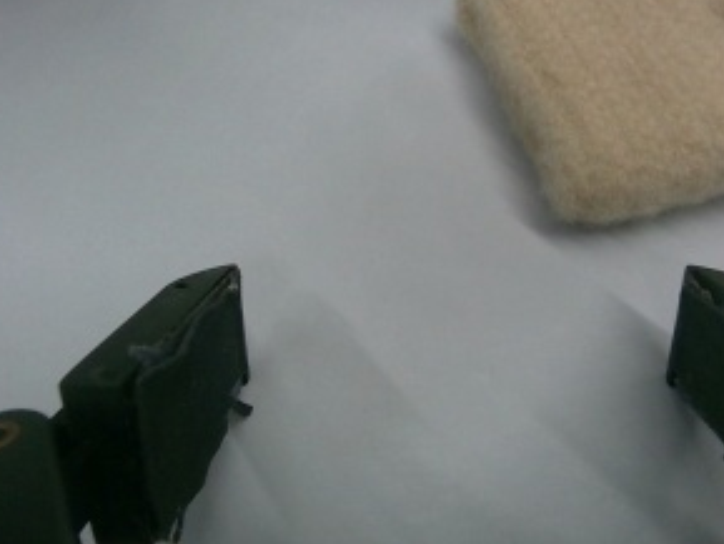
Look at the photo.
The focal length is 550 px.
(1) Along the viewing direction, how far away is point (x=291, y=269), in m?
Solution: 0.115 meters.
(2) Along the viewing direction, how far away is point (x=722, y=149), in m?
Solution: 0.102 meters.
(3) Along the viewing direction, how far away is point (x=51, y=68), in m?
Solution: 0.150 meters.
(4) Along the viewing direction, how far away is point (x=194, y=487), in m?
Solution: 0.074 meters.
